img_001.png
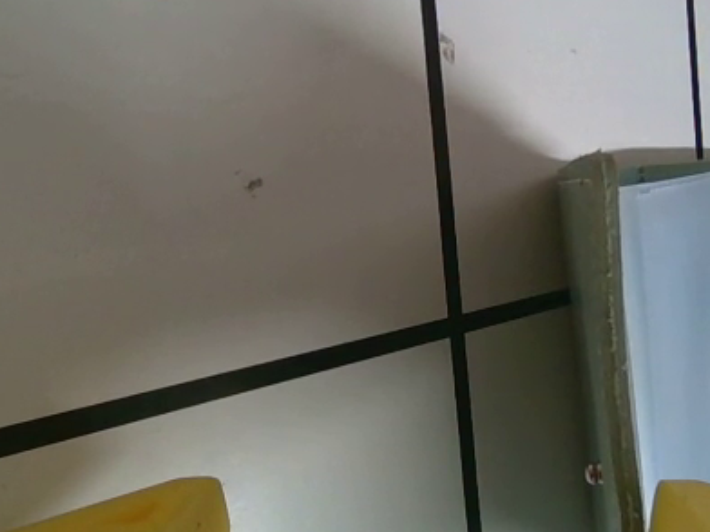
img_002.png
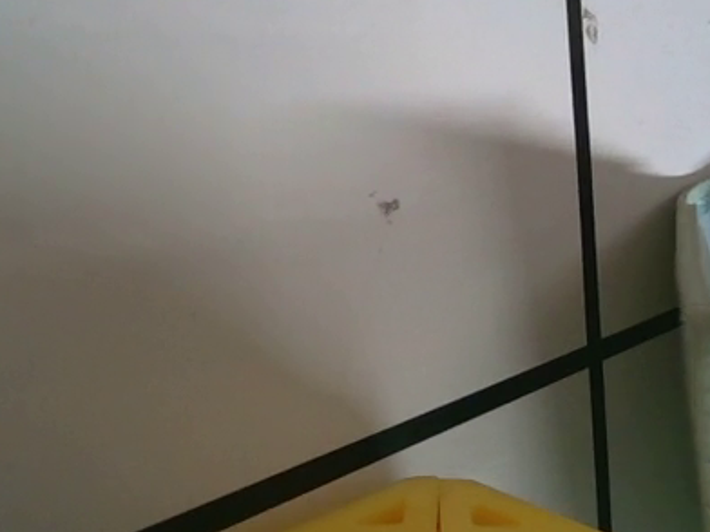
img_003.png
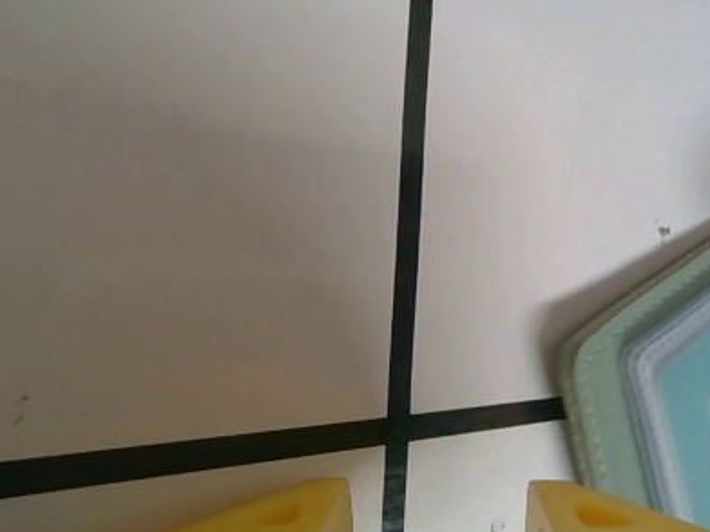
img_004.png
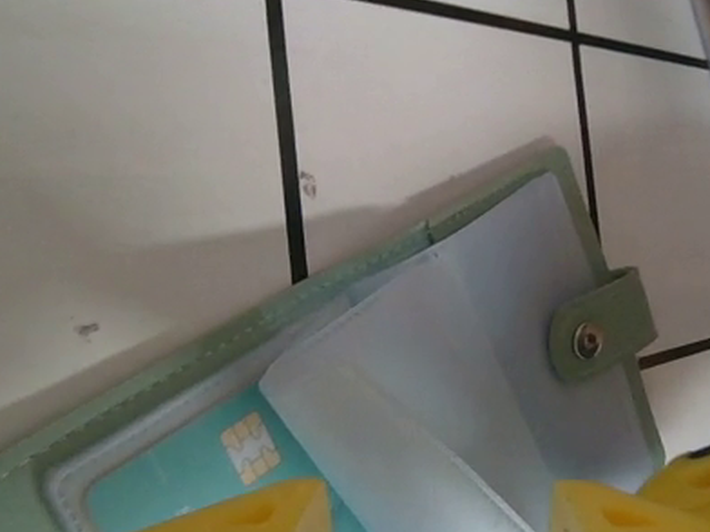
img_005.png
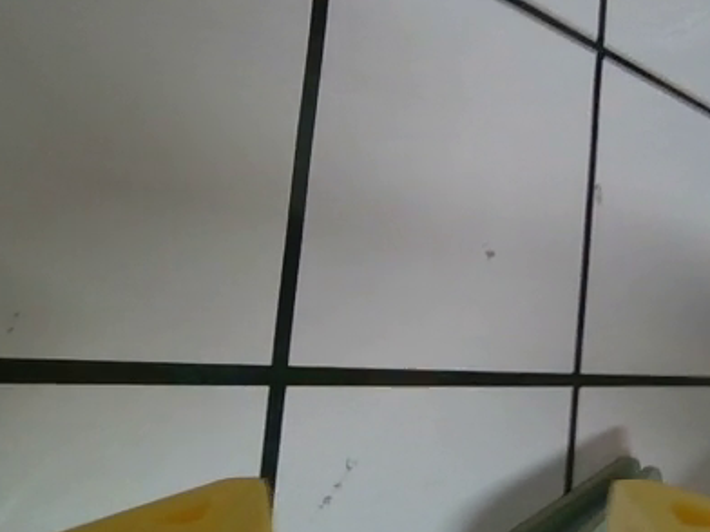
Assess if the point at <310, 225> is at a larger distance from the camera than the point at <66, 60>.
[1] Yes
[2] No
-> [1]
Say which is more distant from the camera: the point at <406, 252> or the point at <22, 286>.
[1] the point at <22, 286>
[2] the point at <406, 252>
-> [2]
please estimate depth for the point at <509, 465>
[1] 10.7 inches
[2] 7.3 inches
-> [2]
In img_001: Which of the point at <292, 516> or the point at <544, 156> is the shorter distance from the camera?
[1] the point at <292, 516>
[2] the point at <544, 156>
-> [1]
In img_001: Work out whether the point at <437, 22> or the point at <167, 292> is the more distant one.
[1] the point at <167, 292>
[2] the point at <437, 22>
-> [2]
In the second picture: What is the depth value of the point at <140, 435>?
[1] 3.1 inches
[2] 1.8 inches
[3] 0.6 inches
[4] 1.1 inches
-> [1]
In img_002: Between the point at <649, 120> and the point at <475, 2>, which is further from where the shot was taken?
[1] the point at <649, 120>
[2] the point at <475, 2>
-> [1]
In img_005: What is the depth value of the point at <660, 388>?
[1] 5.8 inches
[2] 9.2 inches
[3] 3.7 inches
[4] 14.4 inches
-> [2]
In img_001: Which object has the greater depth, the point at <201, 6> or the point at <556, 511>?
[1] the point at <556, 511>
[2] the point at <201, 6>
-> [1]
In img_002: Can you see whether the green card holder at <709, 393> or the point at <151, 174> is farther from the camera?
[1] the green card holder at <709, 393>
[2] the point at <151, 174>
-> [1]
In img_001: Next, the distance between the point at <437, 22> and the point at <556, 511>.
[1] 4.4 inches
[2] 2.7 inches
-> [1]
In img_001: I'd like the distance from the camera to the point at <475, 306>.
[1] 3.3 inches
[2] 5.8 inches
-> [2]
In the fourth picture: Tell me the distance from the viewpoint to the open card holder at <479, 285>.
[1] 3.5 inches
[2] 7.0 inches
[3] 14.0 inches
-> [2]
